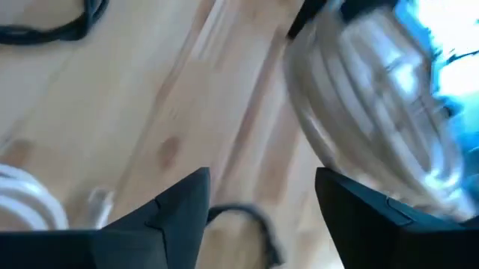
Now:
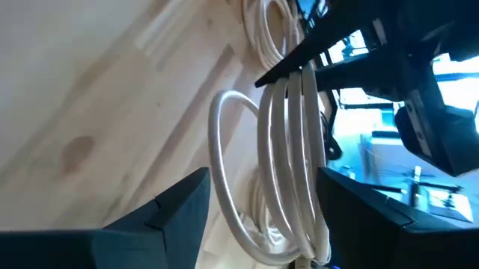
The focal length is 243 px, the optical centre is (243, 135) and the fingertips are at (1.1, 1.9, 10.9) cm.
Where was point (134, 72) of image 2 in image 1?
[197, 76]
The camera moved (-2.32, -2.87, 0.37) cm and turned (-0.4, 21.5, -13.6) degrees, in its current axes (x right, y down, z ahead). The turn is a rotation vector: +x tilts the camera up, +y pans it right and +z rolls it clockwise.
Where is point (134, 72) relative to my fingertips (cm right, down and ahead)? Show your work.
Match in image 1: (197, 76)
Lens distortion: small
With the camera's turn undone = (197, 76) rotated by (0.4, -21.5, 13.6) degrees = (110, 43)
Disparity in y = 43 - 72 = -29 px
Pixels from centre = 43 - 135 = -92 px
Depth = (focal length * move down - pixels from centre * move ahead) / disparity = (243 * (-2.87) - (-92) * 0.37) / (-29) = (-697.41 - (-34.04)) / (-29) = -663.37 / (-29) = 22.9 cm
Right of the camera = (x - centre x) * depth / focal length = (134 - 243) * 22.9 / 243 = -10.3 cm
Down from the camera = (y - centre y) * depth / focal length = (72 - 135) * 22.9 / 243 = -5.9 cm
Offset = (right, down, depth) - fingertips = (-10.3, -5.9, 22.9) - (1.1, 1.9, 10.9) = (-11.4, -7.8, 12.0) cm
Between the fingers? no
